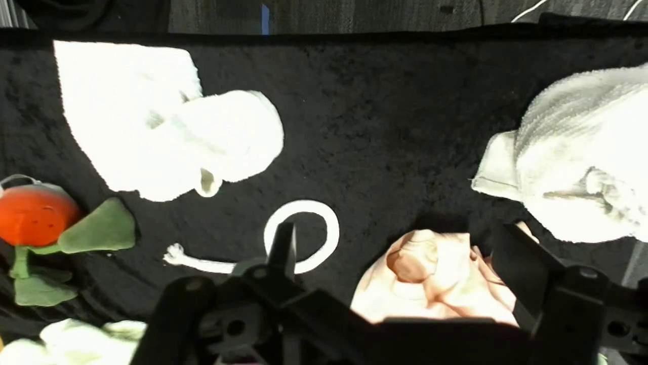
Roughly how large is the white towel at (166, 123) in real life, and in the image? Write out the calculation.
Physical size: about 23.9 cm
Opposite edges: (65, 119), (283, 129)
Size in the image = sqrt((283 - 65)^2 + (129 - 119)^2) = 218 px
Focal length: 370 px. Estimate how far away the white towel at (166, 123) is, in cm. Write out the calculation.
Distance from the camera = focal length * physical size / size in the image = 370 * 23.9 / 218 = 40.6 cm
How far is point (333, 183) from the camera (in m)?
0.431
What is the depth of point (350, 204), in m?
0.440
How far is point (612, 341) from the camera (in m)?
0.113
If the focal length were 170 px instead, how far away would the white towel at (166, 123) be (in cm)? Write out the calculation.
Distance from the camera = focal length * physical size / size in the image = 170 * 23.9 / 218 = 18.6 cm
